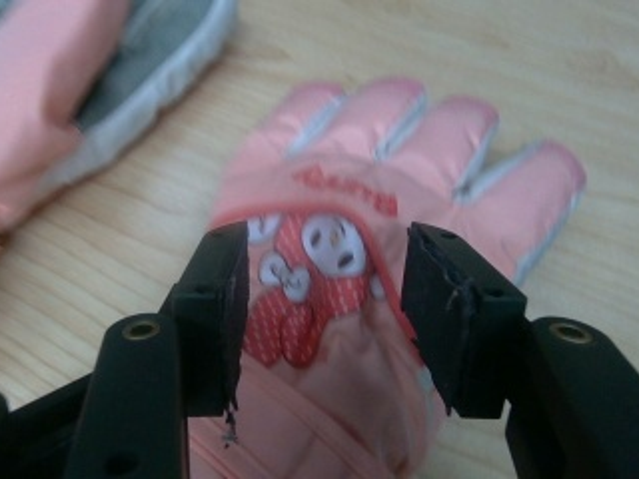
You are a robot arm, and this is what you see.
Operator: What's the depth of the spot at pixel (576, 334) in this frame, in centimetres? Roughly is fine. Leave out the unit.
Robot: 7
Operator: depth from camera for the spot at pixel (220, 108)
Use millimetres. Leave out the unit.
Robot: 187
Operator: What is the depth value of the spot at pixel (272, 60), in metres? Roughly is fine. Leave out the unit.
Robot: 0.20
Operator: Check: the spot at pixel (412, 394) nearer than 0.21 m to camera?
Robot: yes
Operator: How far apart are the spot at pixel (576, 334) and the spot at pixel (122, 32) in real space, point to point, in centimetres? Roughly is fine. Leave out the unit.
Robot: 17
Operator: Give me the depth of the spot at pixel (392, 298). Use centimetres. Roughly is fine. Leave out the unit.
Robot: 11
